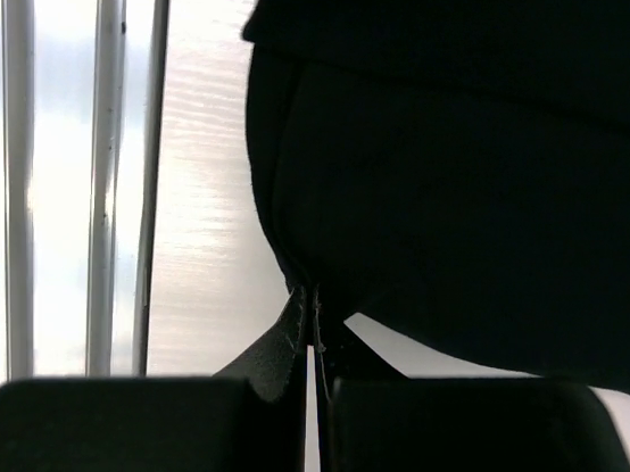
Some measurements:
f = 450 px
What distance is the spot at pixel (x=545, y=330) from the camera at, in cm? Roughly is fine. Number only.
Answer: 18
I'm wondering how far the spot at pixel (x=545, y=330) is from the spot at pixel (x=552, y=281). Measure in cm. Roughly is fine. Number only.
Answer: 2
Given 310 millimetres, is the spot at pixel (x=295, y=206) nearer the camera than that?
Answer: Yes
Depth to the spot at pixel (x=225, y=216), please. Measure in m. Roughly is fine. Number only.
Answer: 0.17
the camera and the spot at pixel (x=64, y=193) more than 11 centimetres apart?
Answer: Yes
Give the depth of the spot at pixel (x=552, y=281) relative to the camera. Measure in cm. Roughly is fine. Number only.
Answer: 18
